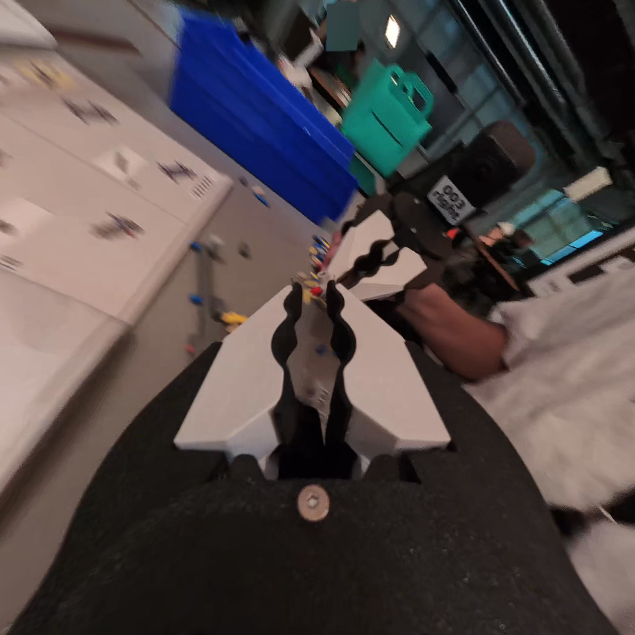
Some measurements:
point 598,436 compared to point 633,594, nearer	point 633,594
point 529,397 range from camera (millimetres)	292
farther item, point 446,190 vs point 413,23	point 413,23
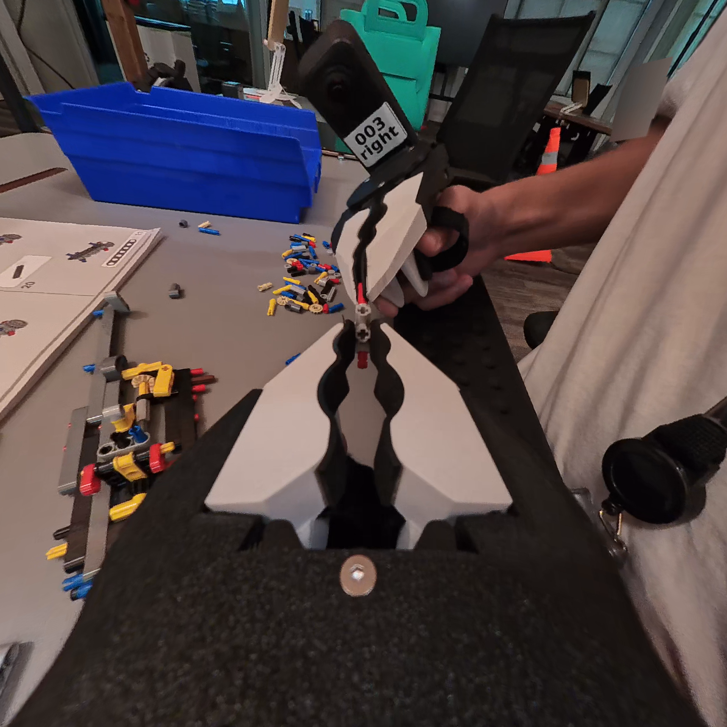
point 431,42 compared to point 296,46, nearer	point 431,42
point 114,321 range from camera (millimetres)	251
farther item, point 419,40 vs point 700,110	point 419,40
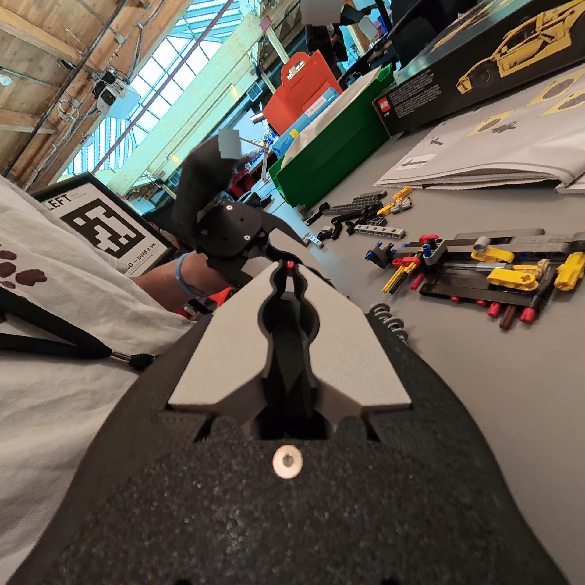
point 83,137 compared to point 7,521, nearer	point 7,521
point 62,131 range from camera (millimetres)	4134
farther item, point 58,150 vs point 200,376	point 58,150
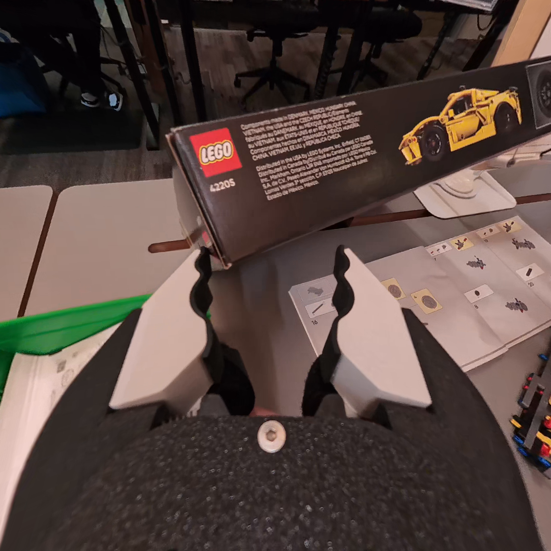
point 186,473 compared to point 325,128, nearer	point 186,473
point 138,107 range from camera (millimetres)	1757
farther item, point 122,172 vs point 213,36	point 213,36
